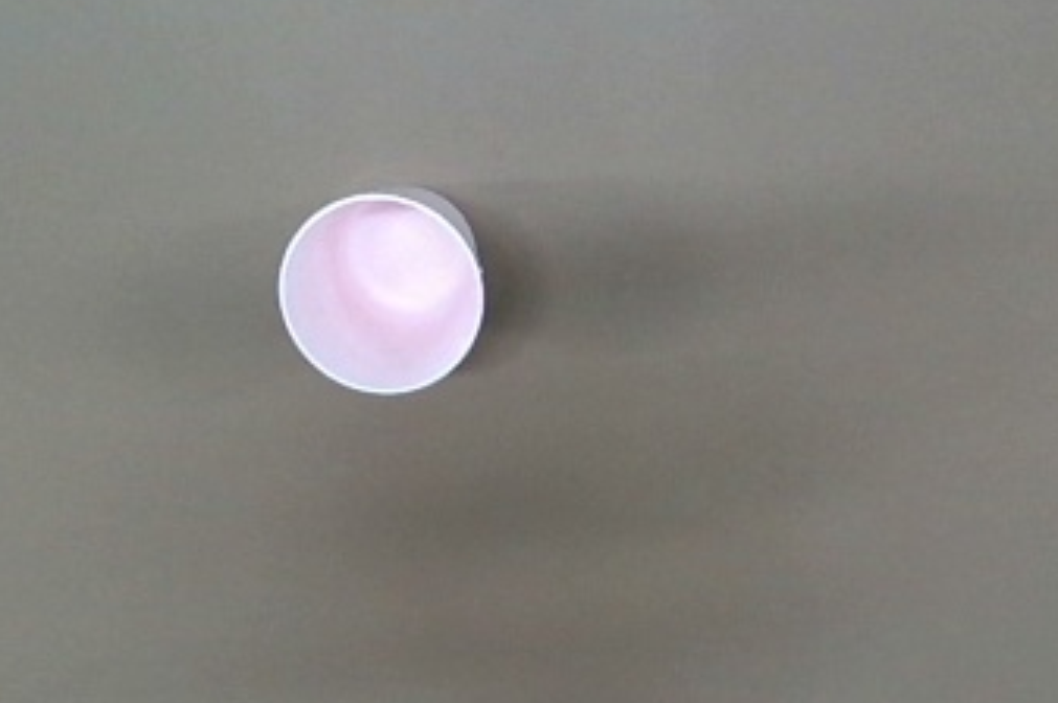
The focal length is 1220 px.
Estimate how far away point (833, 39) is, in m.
0.507
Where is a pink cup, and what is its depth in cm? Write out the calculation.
Pixel: (378, 287)
Edge pixels: (280, 291), (481, 291)
Apparent span = 481 - 280 = 201 px
True span ≈ 8.3 cm
Depth = focal length × true span / apparent span = 1220 × 8.3 / 201 = 50.4 cm
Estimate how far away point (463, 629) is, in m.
0.607
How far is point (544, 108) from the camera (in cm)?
51.3
